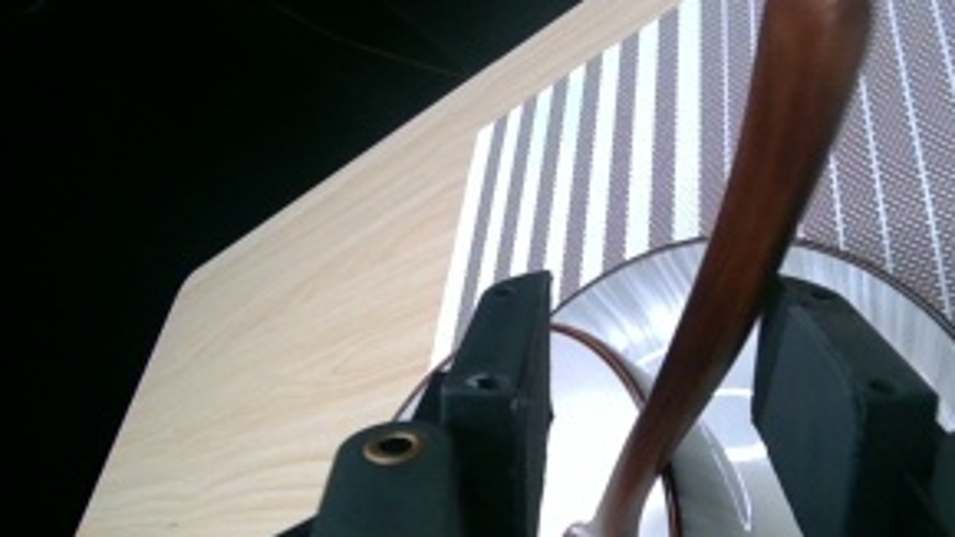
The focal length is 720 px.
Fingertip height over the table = 0.103 meters
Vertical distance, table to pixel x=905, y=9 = 0.000 meters
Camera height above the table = 0.182 meters
